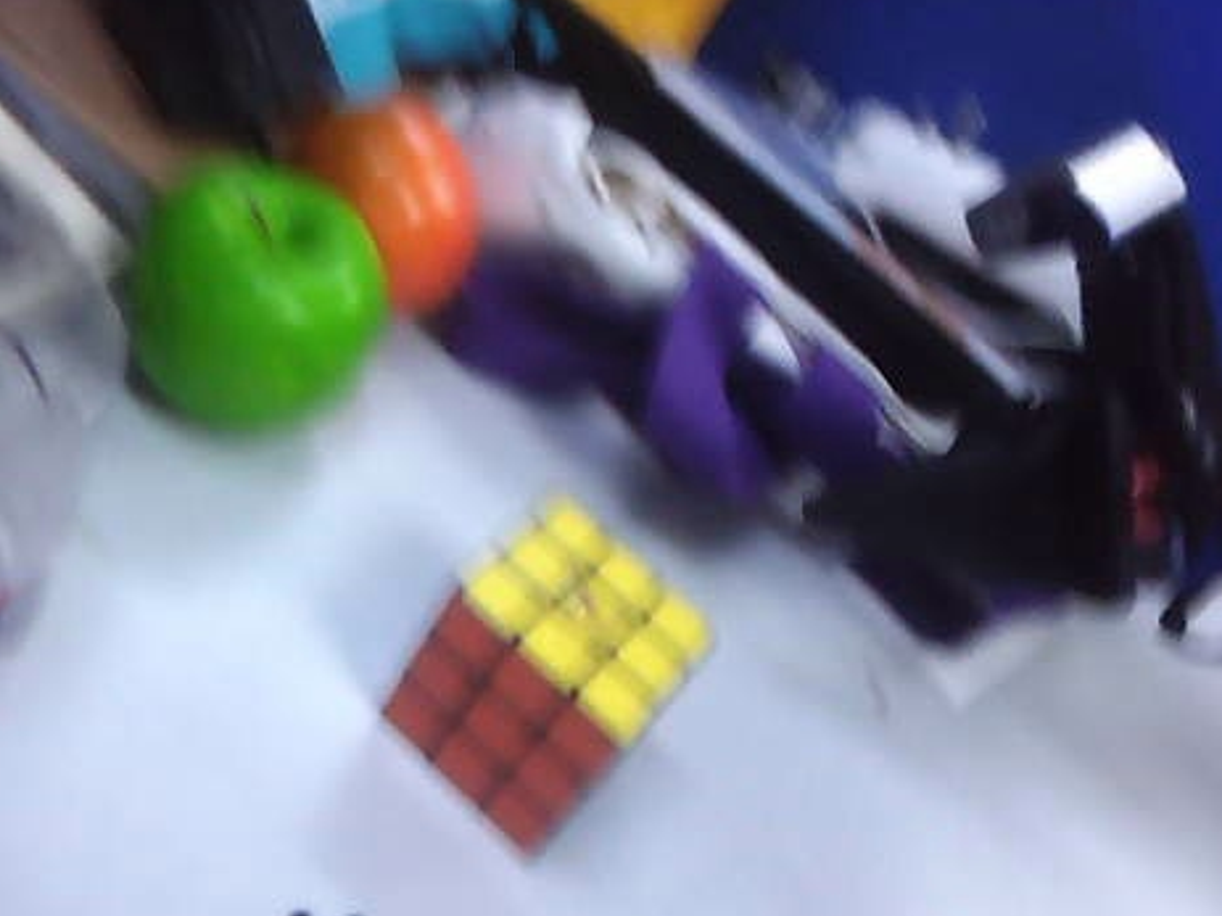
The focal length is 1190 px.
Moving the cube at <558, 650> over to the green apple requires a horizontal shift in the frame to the left.
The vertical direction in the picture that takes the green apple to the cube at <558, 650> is down.
